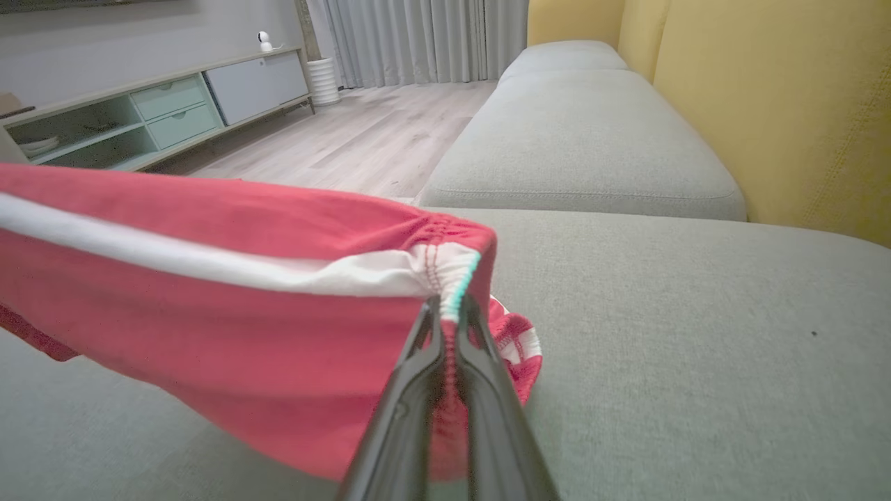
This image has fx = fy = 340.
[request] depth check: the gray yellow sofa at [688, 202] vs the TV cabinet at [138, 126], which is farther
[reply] The TV cabinet, by depth.
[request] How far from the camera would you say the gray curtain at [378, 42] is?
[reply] Maybe 3472 millimeters.
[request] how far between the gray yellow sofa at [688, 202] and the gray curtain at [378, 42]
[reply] Around 3893 millimeters.
